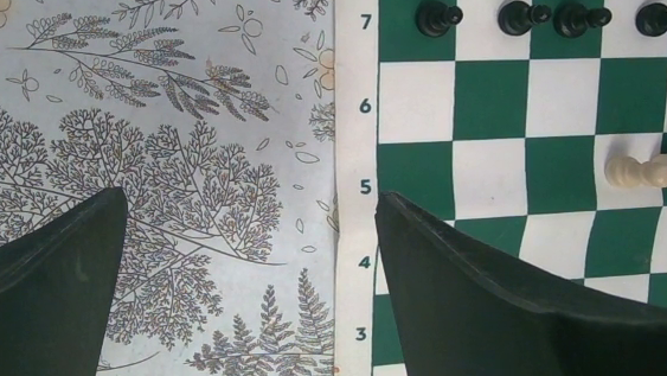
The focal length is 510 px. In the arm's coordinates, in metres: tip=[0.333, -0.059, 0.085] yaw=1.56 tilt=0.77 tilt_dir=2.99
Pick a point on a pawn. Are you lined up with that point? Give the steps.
Pawn: pixel (437, 18)
Going straight down, the gripper lands at: (232, 159)
Error right in the picture ≈ 0.088 m
Error up in the picture ≈ 0.062 m
Picture right, in the arm's axes = (cos(yaw), sin(yaw)) = (cos(1.56), sin(1.56)) = (0.011, 1.000)
Picture up, in the arm's axes = (-sin(yaw), cos(yaw)) = (-1.000, 0.011)
Move = error right × picture right + error up × picture up = 0.088 × (0.011, 1.000) + 0.062 × (-1.000, 0.011) = (-0.061, 0.089) m
Goal = tip + move = (0.333, -0.059) + (-0.061, 0.089) = (0.272, 0.030) m
Distance to move = √((-0.061)² + 0.089²) = 0.108 m
Lined up (within 0.02 m)? 0.108 ≥ 0.02, so no
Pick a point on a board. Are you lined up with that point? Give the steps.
Board: pixel (489, 116)
Going straight down, the gripper lands at: (232, 159)
Error right in the picture ≈ 0.121 m
Error up in the picture ≈ 0.018 m
Picture right, in the arm's axes = (cos(yaw), sin(yaw)) = (cos(1.56), sin(1.56)) = (0.011, 1.000)
Picture up, in the arm's axes = (-sin(yaw), cos(yaw)) = (-1.000, 0.011)
Move = error right × picture right + error up × picture up = 0.121 × (0.011, 1.000) + 0.018 × (-1.000, 0.011) = (-0.017, 0.121) m
Goal = tip + move = (0.333, -0.059) + (-0.017, 0.121) = (0.316, 0.062) m
Distance to move = √((-0.017)² + 0.121²) = 0.122 m
Lined up (within 0.02 m)? 0.122 ≥ 0.02, so no
